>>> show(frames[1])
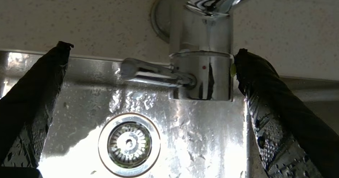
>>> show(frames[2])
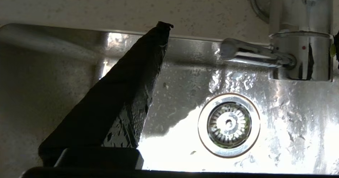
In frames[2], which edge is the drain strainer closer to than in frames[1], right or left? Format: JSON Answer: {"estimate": "right"}
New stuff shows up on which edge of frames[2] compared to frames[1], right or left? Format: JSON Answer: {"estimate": "left"}
